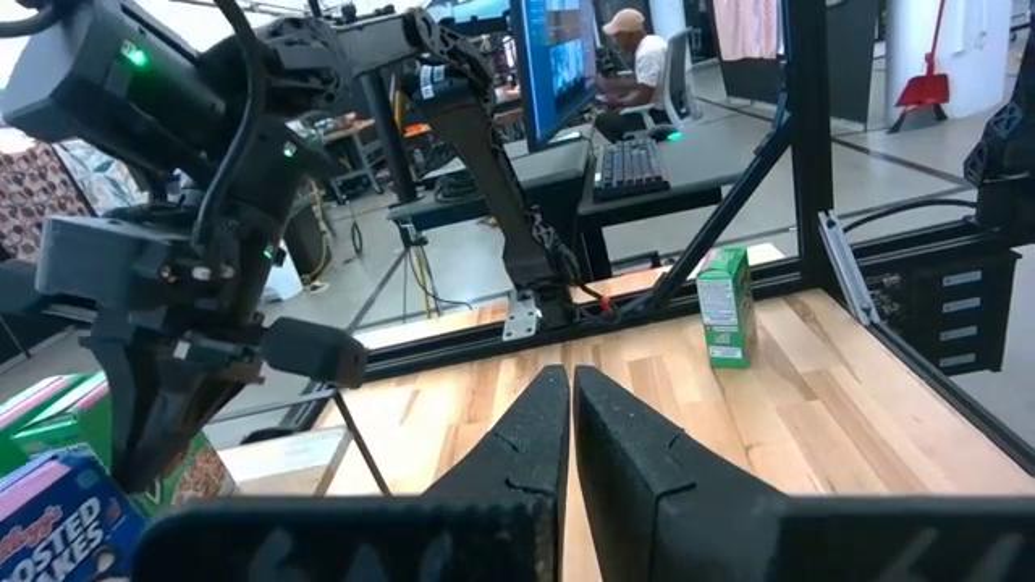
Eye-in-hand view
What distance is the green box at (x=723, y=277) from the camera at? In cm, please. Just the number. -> 55.5
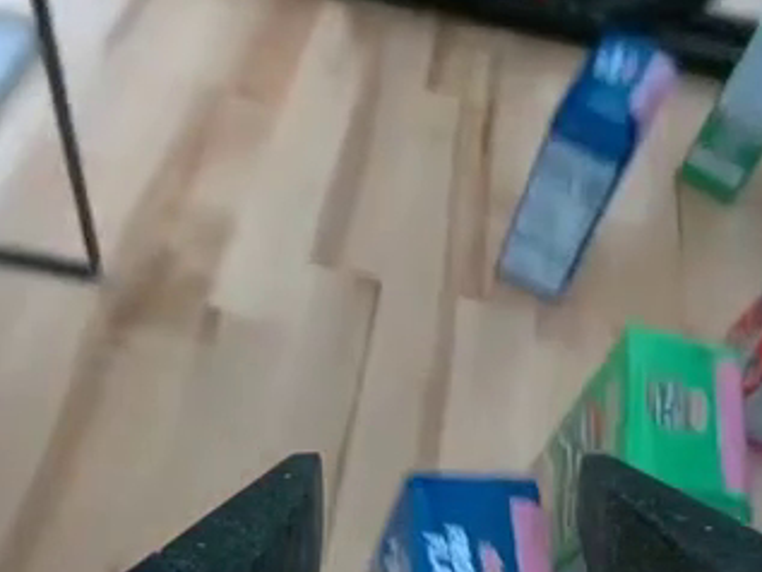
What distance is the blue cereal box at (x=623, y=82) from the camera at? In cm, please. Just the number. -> 36.6
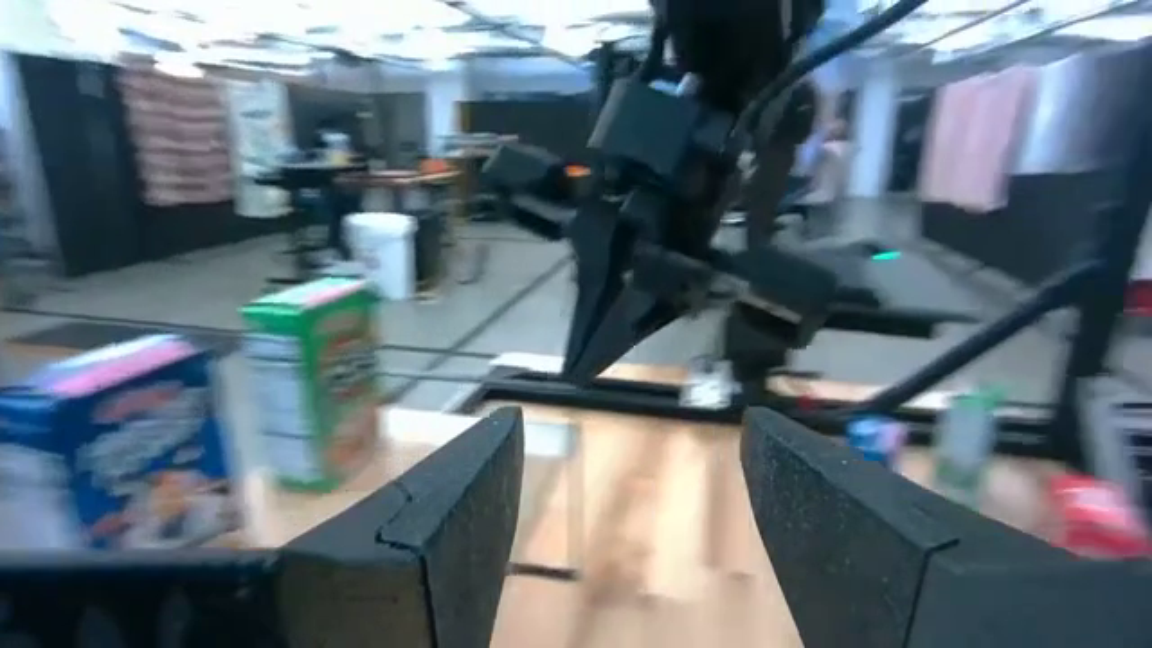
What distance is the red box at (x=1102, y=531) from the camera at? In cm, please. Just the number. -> 37.2
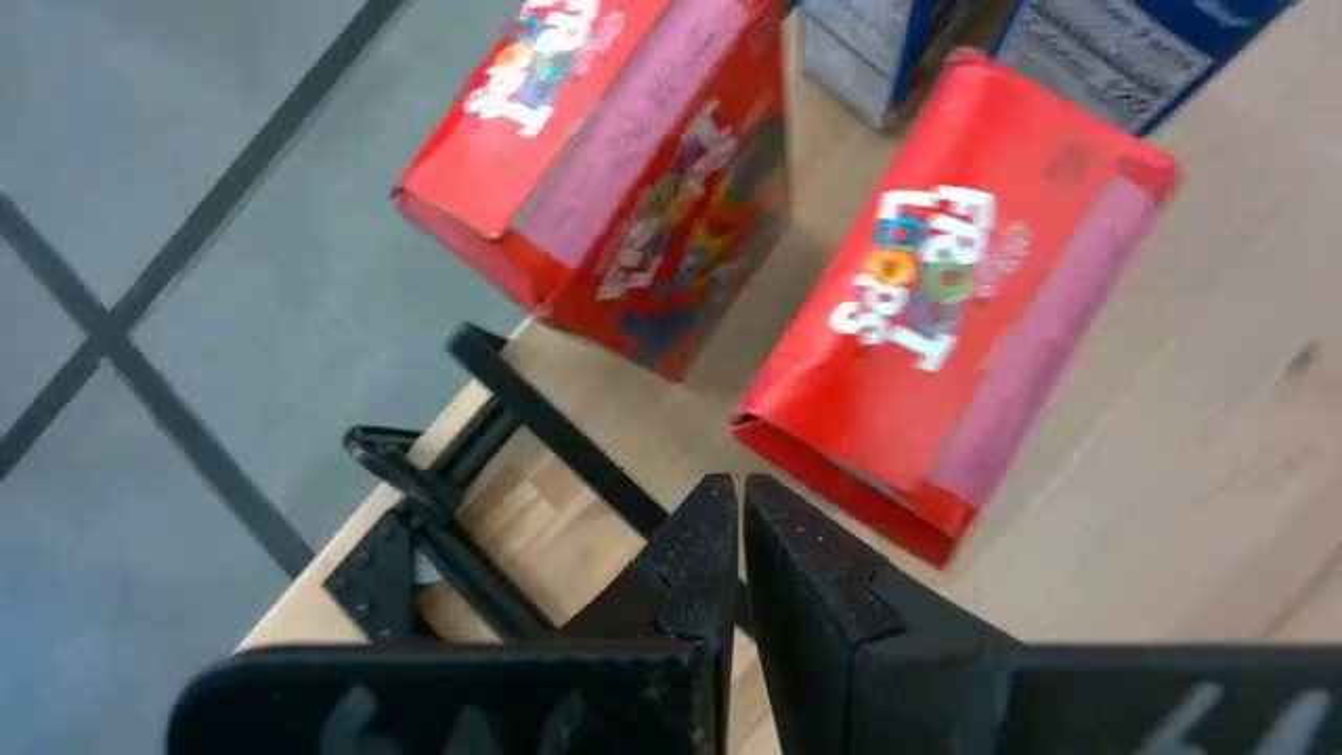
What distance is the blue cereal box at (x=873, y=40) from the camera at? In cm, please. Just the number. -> 18.9
